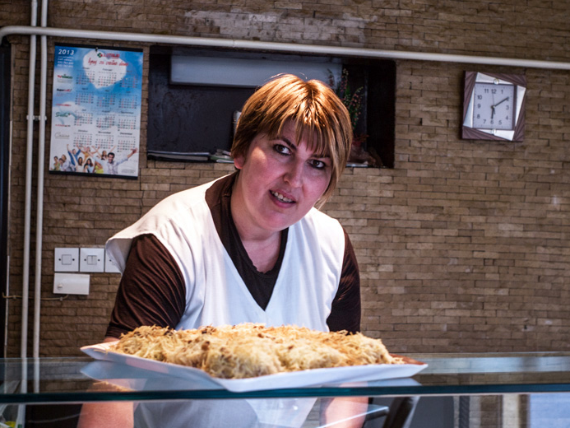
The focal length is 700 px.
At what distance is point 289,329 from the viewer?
3.82 feet

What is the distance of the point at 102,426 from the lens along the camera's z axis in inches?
40.0

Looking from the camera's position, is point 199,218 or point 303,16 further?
point 303,16

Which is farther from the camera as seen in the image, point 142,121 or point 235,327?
point 142,121

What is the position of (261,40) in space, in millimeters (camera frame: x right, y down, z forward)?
(-131, -942, 3841)

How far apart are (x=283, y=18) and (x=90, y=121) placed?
3.91 ft

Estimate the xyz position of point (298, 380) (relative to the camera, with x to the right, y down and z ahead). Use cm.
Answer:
(2, 22, 94)

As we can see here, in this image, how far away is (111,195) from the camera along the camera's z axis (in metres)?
3.67

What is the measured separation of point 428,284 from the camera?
398 centimetres

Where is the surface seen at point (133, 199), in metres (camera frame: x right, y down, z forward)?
(-0.80, -0.08, 3.70)

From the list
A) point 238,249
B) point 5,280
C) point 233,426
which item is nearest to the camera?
point 233,426

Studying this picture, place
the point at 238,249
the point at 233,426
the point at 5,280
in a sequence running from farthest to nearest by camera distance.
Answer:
the point at 5,280
the point at 238,249
the point at 233,426

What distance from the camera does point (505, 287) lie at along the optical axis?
4083mm

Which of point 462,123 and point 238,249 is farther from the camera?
point 462,123

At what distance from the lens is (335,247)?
1702 millimetres

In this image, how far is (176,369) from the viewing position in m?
0.98

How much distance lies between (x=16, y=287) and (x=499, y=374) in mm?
3033

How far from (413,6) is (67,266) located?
2381mm

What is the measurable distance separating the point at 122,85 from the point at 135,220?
28.3 inches

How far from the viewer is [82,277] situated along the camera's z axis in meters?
3.61

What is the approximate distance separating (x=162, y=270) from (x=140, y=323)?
134 mm

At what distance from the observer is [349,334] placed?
4.07ft

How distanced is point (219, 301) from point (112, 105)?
242cm
